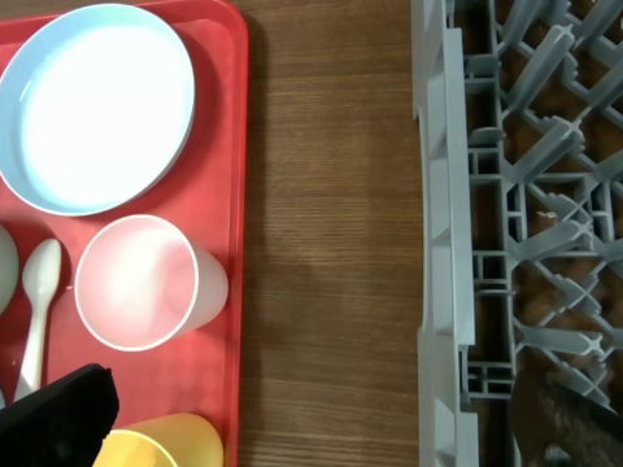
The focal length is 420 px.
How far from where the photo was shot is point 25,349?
328 mm

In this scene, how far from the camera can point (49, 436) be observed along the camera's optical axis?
73 mm

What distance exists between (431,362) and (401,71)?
0.215 m

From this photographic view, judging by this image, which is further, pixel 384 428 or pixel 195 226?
pixel 195 226

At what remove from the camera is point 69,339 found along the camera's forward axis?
326 millimetres

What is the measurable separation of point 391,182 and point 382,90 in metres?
0.074

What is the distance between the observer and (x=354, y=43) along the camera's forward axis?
335 millimetres

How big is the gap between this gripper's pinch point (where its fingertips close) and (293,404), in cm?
21.6

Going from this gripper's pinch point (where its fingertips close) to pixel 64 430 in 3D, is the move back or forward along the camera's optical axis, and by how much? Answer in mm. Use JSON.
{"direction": "back", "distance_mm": 18}

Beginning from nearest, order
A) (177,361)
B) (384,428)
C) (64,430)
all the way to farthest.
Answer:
(64,430), (384,428), (177,361)

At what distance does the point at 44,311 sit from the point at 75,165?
12.2 cm

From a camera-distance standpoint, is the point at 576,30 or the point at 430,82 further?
the point at 576,30

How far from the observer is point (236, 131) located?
12.82 inches

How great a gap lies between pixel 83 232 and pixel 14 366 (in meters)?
0.118

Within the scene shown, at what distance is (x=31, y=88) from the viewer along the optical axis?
36.5 centimetres

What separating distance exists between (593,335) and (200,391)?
0.809ft

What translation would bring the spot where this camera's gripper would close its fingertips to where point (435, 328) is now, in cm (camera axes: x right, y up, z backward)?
(6.9, -1.8, -13.6)

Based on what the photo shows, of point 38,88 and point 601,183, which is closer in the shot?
point 601,183

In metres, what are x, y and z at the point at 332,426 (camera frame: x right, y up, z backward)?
(0.015, -0.132, -0.287)

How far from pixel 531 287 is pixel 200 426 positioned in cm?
23.6

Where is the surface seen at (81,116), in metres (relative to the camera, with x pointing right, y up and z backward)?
(-0.198, 0.101, -0.359)

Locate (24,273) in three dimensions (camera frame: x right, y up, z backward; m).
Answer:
(-0.232, -0.032, -0.335)

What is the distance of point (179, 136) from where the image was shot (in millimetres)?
329

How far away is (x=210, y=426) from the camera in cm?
28.6

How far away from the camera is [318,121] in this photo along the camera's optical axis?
0.328 metres

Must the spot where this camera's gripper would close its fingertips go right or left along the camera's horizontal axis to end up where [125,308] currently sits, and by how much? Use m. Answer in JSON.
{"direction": "left", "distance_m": 0.120}

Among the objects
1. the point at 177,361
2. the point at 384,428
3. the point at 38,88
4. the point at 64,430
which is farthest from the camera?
the point at 38,88
